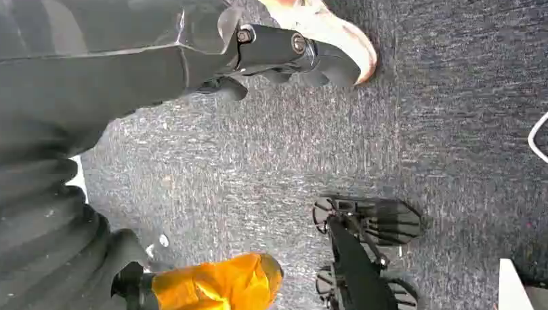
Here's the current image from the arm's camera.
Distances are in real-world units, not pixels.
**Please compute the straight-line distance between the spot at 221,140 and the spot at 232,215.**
225mm

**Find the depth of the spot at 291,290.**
805mm

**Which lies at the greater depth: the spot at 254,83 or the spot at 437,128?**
the spot at 254,83

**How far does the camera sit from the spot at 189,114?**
884mm

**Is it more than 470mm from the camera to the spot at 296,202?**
yep

